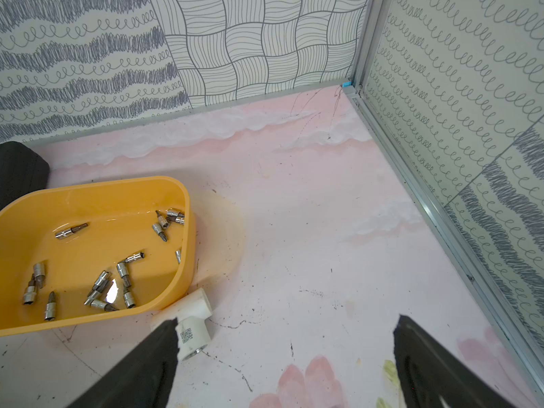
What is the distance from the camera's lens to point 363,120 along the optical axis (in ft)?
1.483

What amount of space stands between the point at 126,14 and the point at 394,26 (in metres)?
0.458

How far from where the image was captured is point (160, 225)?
1.148 feet

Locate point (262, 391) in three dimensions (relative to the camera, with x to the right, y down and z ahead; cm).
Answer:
(-1.0, 19.3, 25.8)

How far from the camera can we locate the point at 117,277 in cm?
32.2

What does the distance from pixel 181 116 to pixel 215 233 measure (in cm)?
27.7

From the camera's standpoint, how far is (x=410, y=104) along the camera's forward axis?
41.9 centimetres

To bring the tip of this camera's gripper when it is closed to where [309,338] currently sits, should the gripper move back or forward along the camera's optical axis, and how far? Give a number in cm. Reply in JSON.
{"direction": "forward", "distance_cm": 18.3}

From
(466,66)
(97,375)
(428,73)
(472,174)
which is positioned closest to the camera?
(97,375)

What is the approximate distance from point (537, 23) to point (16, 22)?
65.5 cm

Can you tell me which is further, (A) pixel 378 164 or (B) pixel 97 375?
(A) pixel 378 164

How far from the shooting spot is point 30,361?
0.935ft

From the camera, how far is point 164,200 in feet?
1.158

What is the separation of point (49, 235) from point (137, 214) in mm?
122

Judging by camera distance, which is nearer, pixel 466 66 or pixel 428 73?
pixel 466 66

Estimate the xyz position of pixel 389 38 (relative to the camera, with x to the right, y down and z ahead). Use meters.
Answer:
(0.232, -0.305, 0.433)

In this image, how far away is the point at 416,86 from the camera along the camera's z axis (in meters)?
0.395

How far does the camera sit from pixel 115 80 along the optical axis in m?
0.427

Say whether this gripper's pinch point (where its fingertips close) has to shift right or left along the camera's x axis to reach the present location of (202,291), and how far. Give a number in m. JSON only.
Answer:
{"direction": "left", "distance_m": 0.089}

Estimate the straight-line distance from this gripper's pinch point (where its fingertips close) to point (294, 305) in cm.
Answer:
21.5

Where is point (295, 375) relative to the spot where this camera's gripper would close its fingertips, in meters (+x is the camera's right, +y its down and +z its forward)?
(0.022, 0.133, 0.166)

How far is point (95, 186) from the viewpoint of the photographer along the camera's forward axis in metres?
0.321

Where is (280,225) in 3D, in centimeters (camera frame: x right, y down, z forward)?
(1.4, 3.0, 35.0)

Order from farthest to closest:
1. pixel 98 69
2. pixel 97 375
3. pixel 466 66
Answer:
pixel 98 69 > pixel 466 66 > pixel 97 375

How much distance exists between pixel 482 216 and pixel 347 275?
23.0cm

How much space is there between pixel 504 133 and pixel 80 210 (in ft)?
1.945

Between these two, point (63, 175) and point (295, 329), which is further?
point (63, 175)
